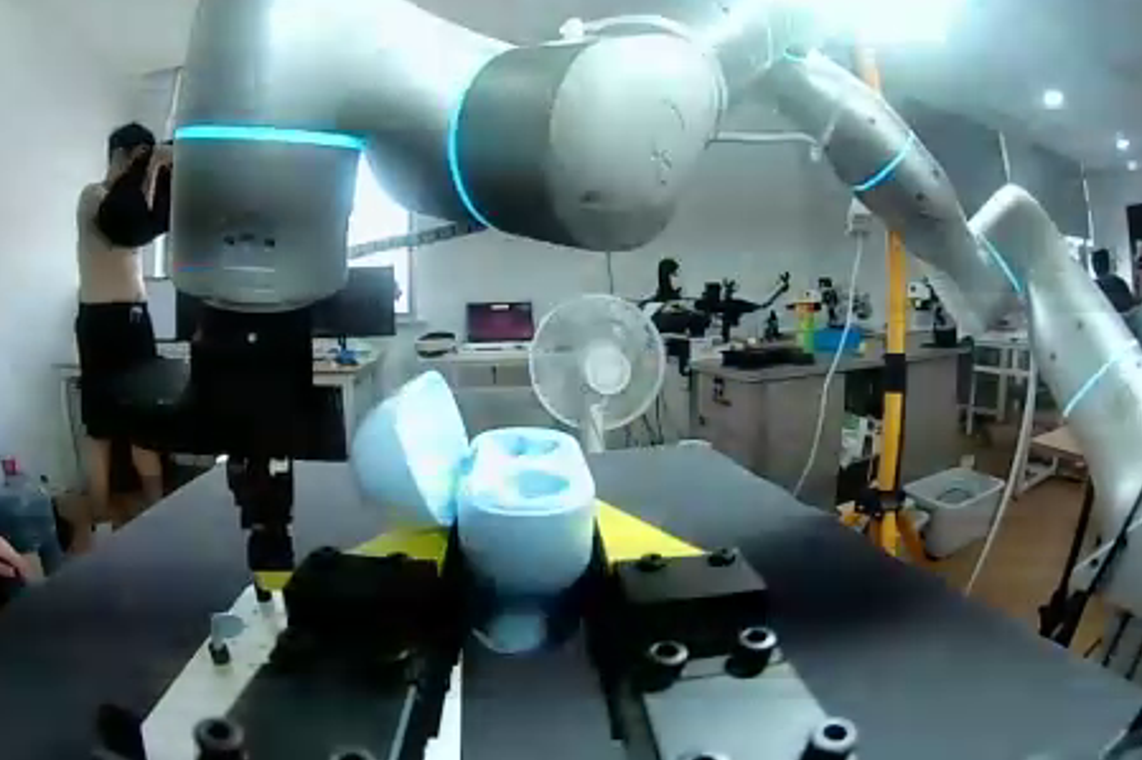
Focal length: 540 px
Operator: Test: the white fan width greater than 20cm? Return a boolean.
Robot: True
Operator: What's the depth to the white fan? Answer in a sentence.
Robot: I'd estimate 114.3cm.
